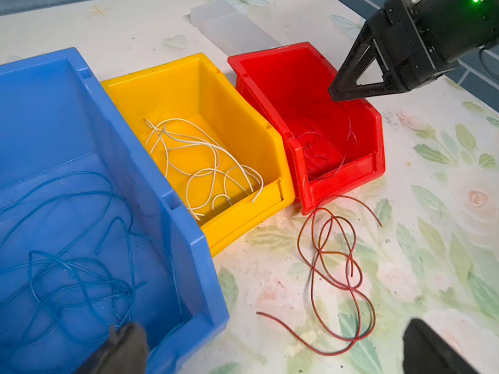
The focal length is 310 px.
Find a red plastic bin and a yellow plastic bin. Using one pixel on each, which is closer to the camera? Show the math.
Red plastic bin: pixel (330, 132), depth ≈ 40.1 cm
Yellow plastic bin: pixel (184, 88), depth ≈ 35.0 cm
Comparison: 35.0 < 40.1
Closer: yellow plastic bin
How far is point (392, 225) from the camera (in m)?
0.349
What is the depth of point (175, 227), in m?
0.191
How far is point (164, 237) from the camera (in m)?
0.227
